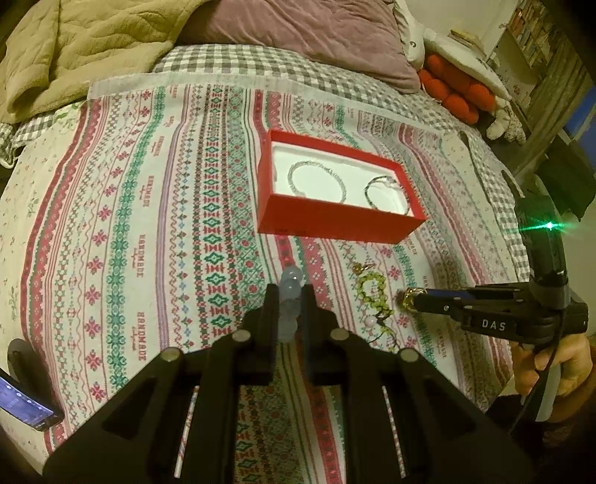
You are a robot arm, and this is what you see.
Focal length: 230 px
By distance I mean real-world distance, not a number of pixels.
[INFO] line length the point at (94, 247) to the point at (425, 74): 120 centimetres
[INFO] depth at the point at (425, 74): 69 centimetres
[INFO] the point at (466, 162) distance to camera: 47 centimetres
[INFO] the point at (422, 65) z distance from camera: 67 centimetres
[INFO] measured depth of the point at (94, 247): 16 centimetres
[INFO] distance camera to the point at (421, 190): 34 centimetres
